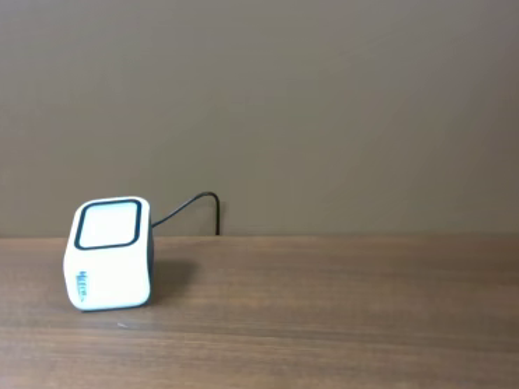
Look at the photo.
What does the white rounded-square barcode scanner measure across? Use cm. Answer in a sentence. The width across the white rounded-square barcode scanner works out to 9.2 cm.
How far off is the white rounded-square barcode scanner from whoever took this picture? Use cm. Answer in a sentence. The range from the camera to the white rounded-square barcode scanner is 48.2 cm.
